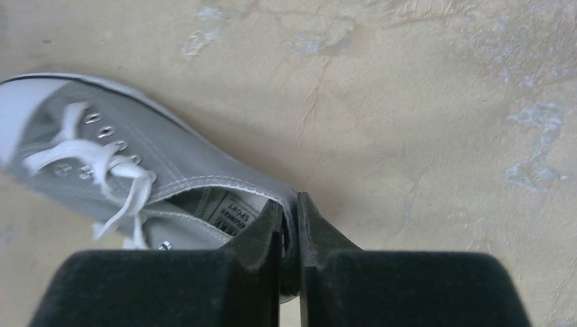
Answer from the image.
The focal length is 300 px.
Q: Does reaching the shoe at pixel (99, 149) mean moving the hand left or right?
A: left
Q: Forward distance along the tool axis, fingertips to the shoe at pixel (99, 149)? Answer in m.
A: 0.030
